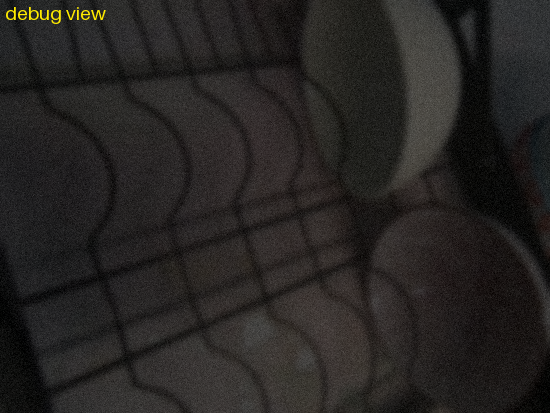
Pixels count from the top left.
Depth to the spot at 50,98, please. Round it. 24 cm
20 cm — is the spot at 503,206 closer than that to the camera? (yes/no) No
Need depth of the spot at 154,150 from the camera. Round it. 25 cm
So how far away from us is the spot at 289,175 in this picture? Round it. 27 cm
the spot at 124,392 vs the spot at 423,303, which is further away The spot at 423,303
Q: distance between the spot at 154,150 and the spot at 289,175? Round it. 8 cm
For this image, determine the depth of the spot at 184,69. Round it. 27 cm
